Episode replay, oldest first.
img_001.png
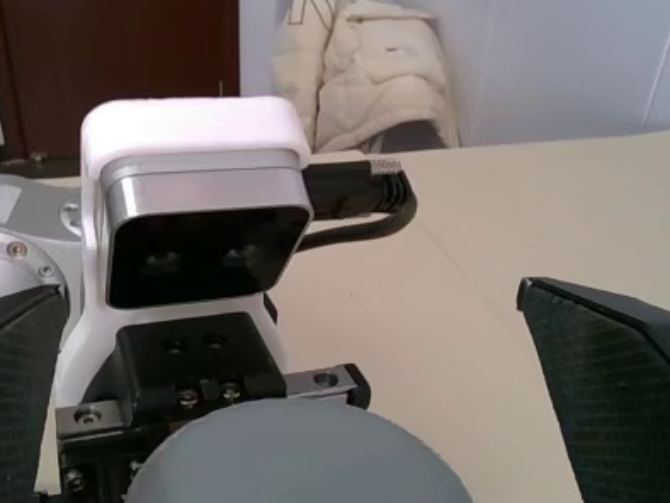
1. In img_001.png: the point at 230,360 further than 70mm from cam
yes
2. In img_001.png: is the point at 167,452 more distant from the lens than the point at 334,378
no
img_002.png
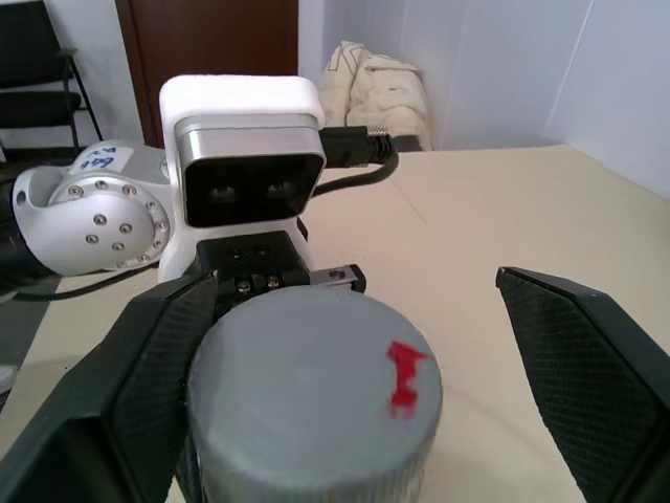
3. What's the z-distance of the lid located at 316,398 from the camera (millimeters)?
70mm
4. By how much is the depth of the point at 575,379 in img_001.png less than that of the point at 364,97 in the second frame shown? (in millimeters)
1117mm
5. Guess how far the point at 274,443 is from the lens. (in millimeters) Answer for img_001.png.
91mm
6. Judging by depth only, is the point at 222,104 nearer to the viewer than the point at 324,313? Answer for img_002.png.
no
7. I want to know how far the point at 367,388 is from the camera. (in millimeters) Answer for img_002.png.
71mm
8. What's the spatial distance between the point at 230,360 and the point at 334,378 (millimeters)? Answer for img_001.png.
29mm
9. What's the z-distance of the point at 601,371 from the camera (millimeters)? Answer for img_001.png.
87mm
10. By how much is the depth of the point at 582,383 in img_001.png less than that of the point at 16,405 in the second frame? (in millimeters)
200mm
